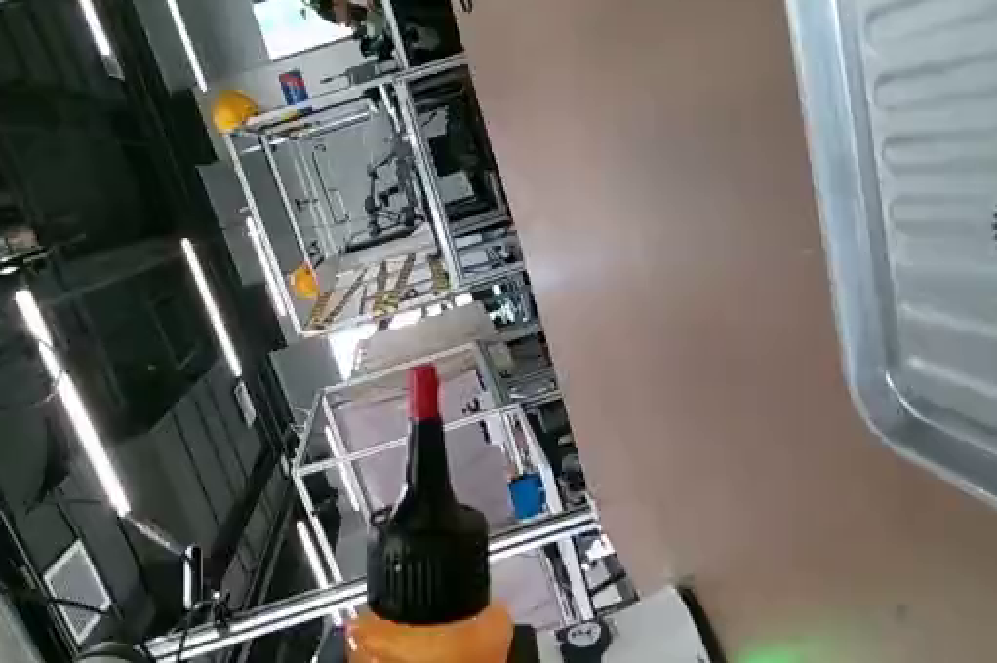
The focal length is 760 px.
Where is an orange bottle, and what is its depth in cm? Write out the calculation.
Location: (426, 650)
Edge pixels: (369, 610), (504, 610)
Apparent size = 504 - 369 = 135 px
True size ~ 2.4 cm
Depth = focal length * true size / apparent size = 760 * 2.4 / 135 = 13.5 cm
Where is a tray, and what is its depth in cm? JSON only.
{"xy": [947, 34], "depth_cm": 21.2}
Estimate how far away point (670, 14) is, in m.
0.400
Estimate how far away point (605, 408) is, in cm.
95.5
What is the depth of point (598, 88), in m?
0.567
